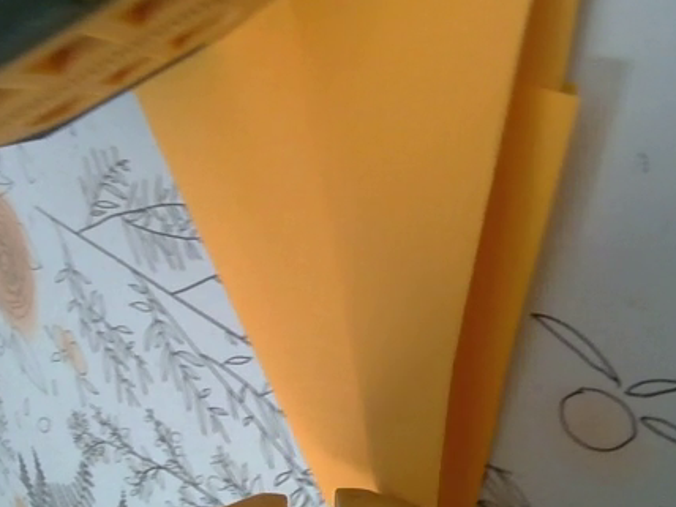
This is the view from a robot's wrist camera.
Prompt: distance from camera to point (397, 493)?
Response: 3.7 in

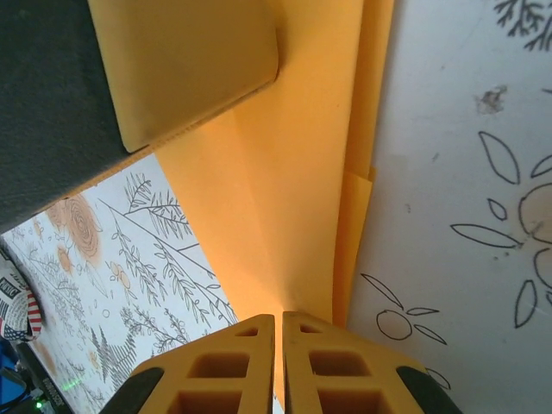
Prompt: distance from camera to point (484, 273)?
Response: 2.6 in

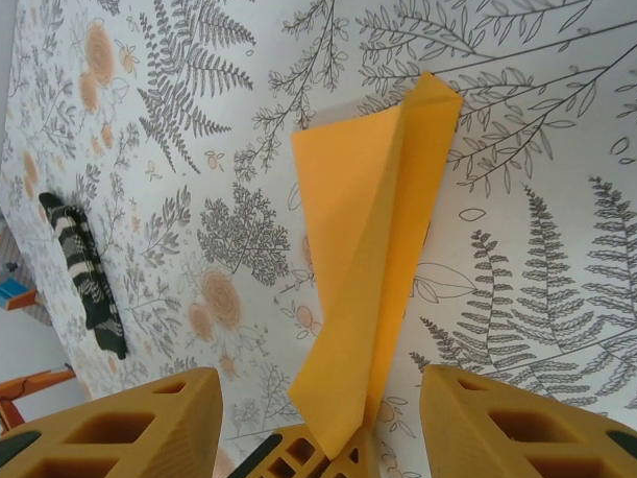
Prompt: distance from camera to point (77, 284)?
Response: 17.2 in

